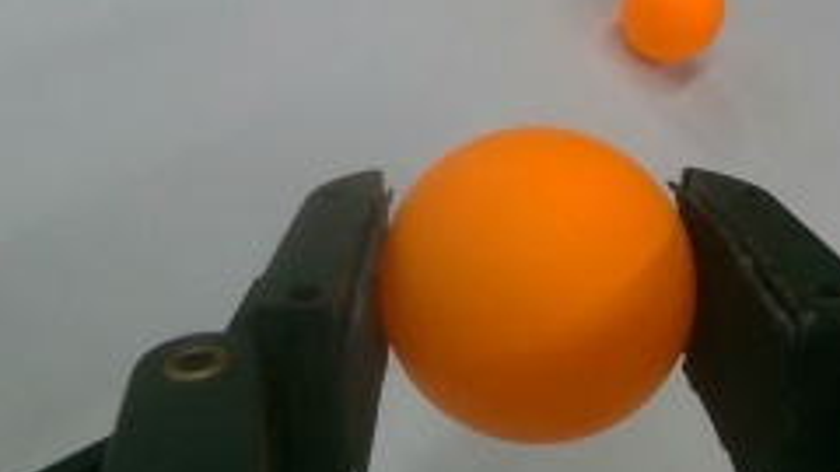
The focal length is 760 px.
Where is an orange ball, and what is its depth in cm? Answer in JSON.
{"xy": [537, 263], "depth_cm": 7.3}
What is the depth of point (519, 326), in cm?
7.6
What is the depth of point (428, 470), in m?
0.196
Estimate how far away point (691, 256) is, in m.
0.089
